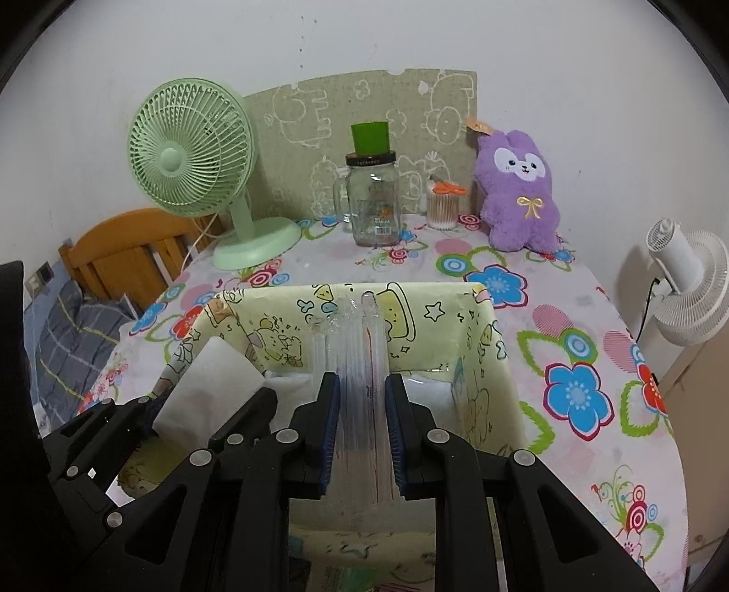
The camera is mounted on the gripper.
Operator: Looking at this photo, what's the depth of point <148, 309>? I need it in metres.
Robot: 0.374 metres
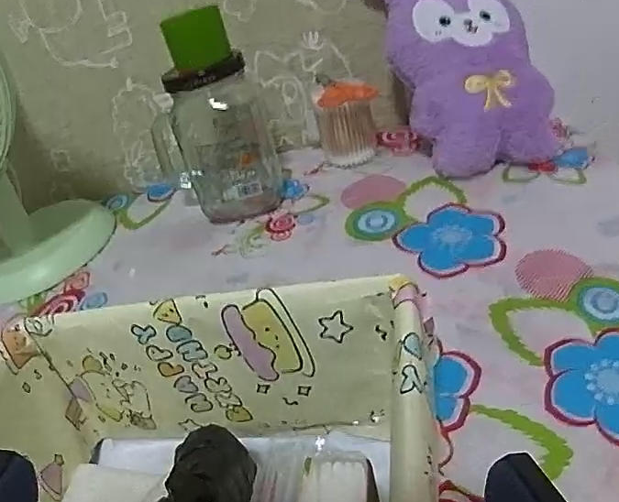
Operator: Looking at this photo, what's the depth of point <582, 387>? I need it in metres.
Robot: 0.268 metres
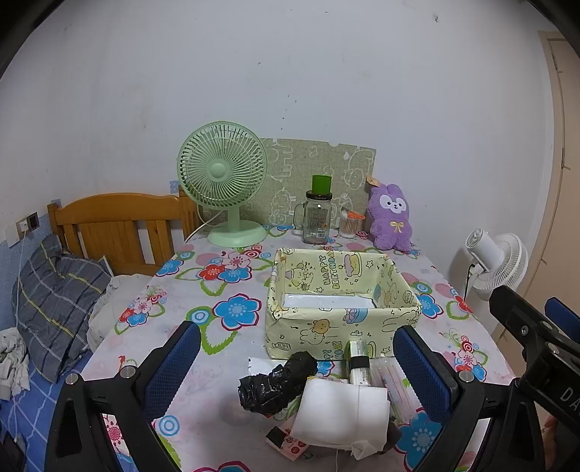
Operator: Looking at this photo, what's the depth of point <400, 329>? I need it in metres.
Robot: 0.097 metres
